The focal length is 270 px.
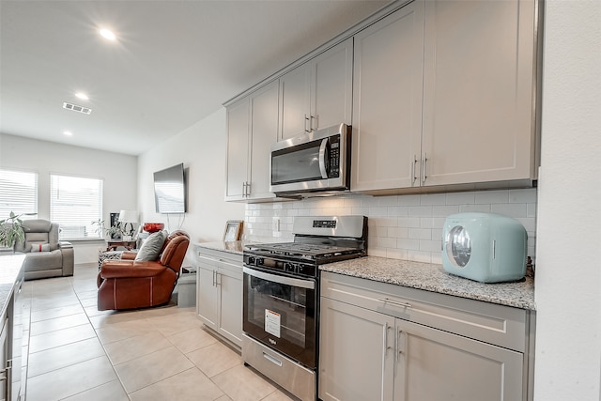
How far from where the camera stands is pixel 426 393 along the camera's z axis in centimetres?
126

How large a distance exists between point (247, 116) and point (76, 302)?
134 inches

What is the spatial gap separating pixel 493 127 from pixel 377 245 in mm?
1100

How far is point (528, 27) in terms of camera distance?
123 cm

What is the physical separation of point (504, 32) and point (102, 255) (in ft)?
18.9

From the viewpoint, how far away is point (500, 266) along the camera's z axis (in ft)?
4.11

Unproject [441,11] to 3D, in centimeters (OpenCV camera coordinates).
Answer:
(78, -105, 151)

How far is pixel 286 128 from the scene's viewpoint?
2412mm

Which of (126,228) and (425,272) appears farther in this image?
(126,228)

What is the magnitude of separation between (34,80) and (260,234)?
3085 millimetres

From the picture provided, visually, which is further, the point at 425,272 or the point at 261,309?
the point at 261,309

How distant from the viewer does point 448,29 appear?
1485 millimetres

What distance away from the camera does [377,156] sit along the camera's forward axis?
179 centimetres

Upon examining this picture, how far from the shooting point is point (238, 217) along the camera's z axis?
354cm

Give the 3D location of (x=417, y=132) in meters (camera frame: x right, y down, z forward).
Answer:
(0.69, -0.40, 1.60)

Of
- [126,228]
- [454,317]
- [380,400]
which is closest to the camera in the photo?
[454,317]

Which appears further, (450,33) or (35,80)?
(35,80)

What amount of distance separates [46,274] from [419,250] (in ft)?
20.3

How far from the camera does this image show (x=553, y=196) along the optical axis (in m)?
0.70

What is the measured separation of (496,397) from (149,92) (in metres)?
4.04

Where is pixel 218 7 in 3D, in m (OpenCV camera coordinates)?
(-0.58, -1.36, 1.92)

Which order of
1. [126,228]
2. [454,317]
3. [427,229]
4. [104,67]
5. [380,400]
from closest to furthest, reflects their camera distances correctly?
[454,317] < [380,400] < [427,229] < [104,67] < [126,228]

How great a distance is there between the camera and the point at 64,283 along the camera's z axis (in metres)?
4.62
